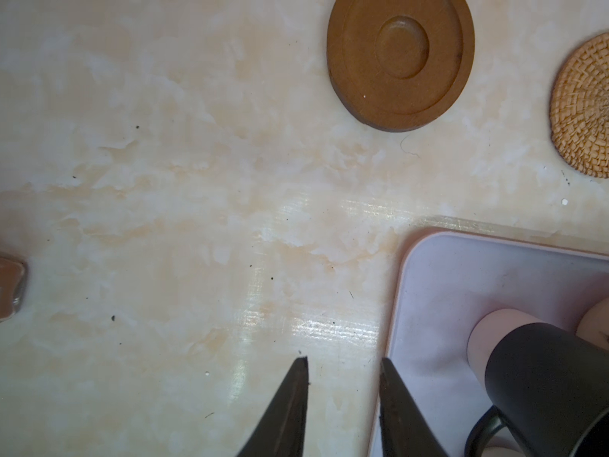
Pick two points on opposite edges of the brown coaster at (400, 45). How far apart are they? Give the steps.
Real size ≈ 10.7 cm
Edge pixels: (328, 65), (471, 65)
Size in the image = 471 − 328 = 143 px
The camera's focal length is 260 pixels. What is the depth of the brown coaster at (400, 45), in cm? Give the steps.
Distance from the camera = focal length × real size ÷ size in the image = 260 × 10.7 ÷ 143 = 19.5 cm
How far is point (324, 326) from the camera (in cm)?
21.6
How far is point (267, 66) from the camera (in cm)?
19.0
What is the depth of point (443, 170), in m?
0.209
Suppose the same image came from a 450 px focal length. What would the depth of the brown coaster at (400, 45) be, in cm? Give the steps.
Distance from the camera = focal length × real size ÷ size in the image = 450 × 10.7 ÷ 143 = 33.7 cm
